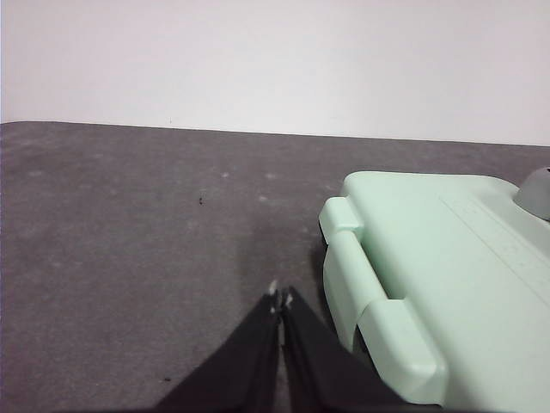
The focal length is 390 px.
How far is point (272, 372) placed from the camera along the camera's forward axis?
0.105 metres

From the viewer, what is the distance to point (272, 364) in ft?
0.341

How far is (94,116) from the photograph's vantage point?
66.9cm

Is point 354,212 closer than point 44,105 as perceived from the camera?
Yes

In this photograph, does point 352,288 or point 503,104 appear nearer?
point 352,288

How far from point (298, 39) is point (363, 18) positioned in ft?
0.363

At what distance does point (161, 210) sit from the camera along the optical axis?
0.436 m

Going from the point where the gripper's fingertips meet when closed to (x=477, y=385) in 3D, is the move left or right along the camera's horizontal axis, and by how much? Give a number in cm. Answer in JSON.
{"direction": "right", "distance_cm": 8.2}

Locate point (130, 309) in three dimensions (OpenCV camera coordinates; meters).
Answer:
(-0.117, 0.079, 0.302)

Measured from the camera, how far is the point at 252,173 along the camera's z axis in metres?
0.549

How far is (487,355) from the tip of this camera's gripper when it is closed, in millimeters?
113

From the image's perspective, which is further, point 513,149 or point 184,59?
point 513,149

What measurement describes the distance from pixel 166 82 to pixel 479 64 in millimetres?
553

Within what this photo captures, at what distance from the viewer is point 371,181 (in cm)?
34.0

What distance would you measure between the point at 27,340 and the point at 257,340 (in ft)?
0.835

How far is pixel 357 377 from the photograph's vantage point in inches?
2.90

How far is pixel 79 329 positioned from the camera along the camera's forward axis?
281mm

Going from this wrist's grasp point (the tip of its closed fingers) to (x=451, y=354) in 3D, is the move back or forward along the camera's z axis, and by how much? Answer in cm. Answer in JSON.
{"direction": "forward", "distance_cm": 5.7}

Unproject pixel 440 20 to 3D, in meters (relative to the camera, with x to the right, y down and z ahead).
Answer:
(0.268, -0.315, 0.661)

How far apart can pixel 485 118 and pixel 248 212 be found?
1.848 feet

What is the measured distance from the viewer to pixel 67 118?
26.14 inches

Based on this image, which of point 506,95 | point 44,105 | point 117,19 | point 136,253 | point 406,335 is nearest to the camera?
point 406,335

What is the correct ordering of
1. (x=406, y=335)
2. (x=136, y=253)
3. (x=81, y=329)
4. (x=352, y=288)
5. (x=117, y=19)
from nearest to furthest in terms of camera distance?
(x=406, y=335) < (x=352, y=288) < (x=81, y=329) < (x=136, y=253) < (x=117, y=19)

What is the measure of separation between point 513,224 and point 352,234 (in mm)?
119

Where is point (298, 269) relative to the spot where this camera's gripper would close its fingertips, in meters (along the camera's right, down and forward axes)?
(0.015, 0.029, 0.241)

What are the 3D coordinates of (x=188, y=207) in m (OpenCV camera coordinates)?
(-0.107, 0.001, 0.448)

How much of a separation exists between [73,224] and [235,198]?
6.95 inches
